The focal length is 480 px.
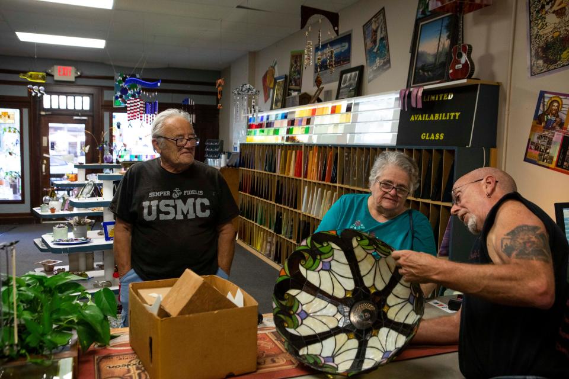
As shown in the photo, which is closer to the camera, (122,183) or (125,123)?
(122,183)

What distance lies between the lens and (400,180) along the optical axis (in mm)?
2217

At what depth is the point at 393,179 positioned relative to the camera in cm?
221

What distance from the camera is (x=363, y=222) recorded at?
2.29 meters

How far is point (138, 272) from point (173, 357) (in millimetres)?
1307

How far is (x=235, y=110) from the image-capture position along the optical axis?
934 cm

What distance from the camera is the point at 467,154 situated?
3.48 metres

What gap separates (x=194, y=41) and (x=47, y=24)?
2.15m

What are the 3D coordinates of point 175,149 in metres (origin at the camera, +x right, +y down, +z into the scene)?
(-0.55, -0.20, 2.46)

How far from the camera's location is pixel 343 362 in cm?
138

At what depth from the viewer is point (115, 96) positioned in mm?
8383

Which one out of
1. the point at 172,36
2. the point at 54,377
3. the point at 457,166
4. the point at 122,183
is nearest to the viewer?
the point at 54,377

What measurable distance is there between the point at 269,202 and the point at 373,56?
102 inches

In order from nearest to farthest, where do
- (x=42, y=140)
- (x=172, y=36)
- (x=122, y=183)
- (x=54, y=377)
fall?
1. (x=54, y=377)
2. (x=122, y=183)
3. (x=172, y=36)
4. (x=42, y=140)

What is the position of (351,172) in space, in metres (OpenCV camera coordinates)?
(0.68, -0.18, 4.87)

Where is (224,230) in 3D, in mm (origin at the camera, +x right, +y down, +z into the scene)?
(-328, 221, 2643)

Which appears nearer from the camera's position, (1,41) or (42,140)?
(1,41)

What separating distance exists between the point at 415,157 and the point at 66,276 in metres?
3.03

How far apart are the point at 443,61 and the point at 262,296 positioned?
3000 millimetres

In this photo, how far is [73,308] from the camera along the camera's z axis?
1468 mm

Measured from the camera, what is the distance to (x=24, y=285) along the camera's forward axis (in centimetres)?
142

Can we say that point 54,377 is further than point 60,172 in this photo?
No

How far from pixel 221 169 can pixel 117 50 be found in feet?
9.73
